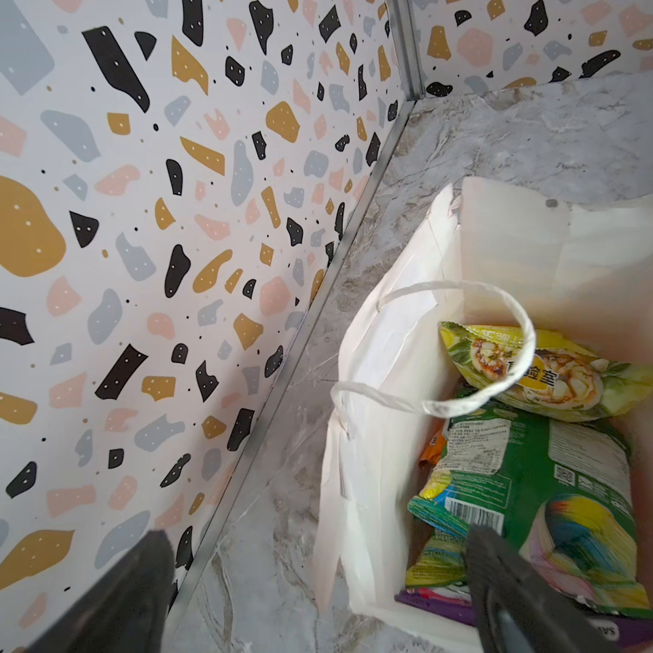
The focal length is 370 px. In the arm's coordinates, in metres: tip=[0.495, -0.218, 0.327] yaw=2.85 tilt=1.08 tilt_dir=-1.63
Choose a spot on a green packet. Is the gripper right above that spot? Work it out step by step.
Green packet: pixel (538, 480)
Going straight down, the gripper lands at: (452, 574)
Gap right in the image: about 0.076 m
Gap up in the image: about 0.047 m
Image right, in the arm's axes = (cos(yaw), sin(yaw)) = (cos(2.85), sin(2.85)) = (-0.958, 0.287)
Image up, in the arm's axes = (-sin(yaw), cos(yaw)) = (-0.287, -0.958)
Move = gap right * image right + gap up * image up = 0.076 * (-0.958, 0.287) + 0.047 * (-0.287, -0.958) = (-0.086, -0.023) m
New position = tip + move = (0.495, -0.218) + (-0.086, -0.023) = (0.409, -0.241) m
Distance to move = sqrt((-0.086)^2 + (-0.023)^2) = 0.089 m
Lined up (within 0.02 m)? 0.089 >= 0.02, so no
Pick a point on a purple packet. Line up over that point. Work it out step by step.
Purple packet: pixel (438, 604)
Going straight down, the gripper lands at: (452, 574)
Gap right in the image: about 0.027 m, after correcting for the viewing angle (in raw pixels, the point is left of the landing spot)
Gap up in the image: about -0.012 m
Image right, in the arm's axes = (cos(yaw), sin(yaw)) = (cos(2.85), sin(2.85)) = (-0.958, 0.287)
Image up, in the arm's axes = (-sin(yaw), cos(yaw)) = (-0.287, -0.958)
Move = gap right * image right + gap up * image up = 0.027 * (-0.958, 0.287) + (-0.012) * (-0.287, -0.958) = (-0.022, 0.019) m
New position = tip + move = (0.495, -0.218) + (-0.022, 0.019) = (0.473, -0.199) m
Distance to move = sqrt((-0.022)^2 + 0.019^2) = 0.029 m
Lined up before moving (within 0.02 m)? 0.029 >= 0.02, so no
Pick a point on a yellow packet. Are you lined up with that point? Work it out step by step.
Yellow packet: pixel (555, 373)
Going straight down, the gripper lands at: (452, 574)
Gap right in the image: about 0.102 m
Gap up in the image: about 0.106 m
Image right, in the arm's axes = (cos(yaw), sin(yaw)) = (cos(2.85), sin(2.85)) = (-0.958, 0.287)
Image up, in the arm's axes = (-sin(yaw), cos(yaw)) = (-0.287, -0.958)
Move = gap right * image right + gap up * image up = 0.102 * (-0.958, 0.287) + 0.106 * (-0.287, -0.958) = (-0.128, -0.072) m
New position = tip + move = (0.495, -0.218) + (-0.128, -0.072) = (0.367, -0.290) m
Distance to move = sqrt((-0.128)^2 + (-0.072)^2) = 0.147 m
Lined up (within 0.02 m)? 0.147 >= 0.02, so no
